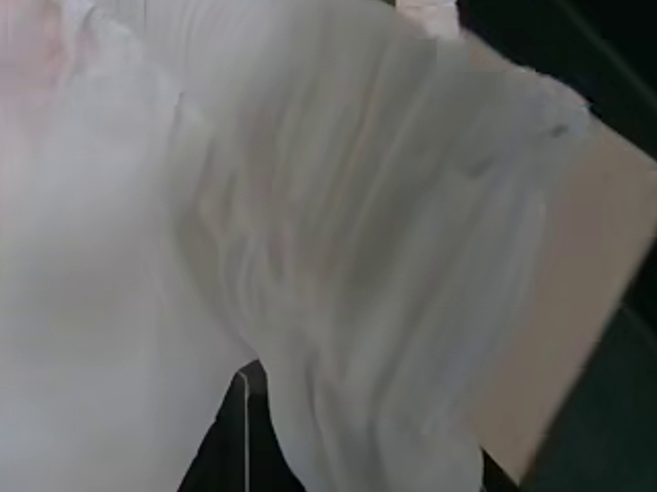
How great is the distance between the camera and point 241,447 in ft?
0.22

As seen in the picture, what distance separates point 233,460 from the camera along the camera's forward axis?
0.220 ft

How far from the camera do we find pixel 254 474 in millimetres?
66

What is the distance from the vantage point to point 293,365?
0.231 feet

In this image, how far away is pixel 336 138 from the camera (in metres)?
0.07
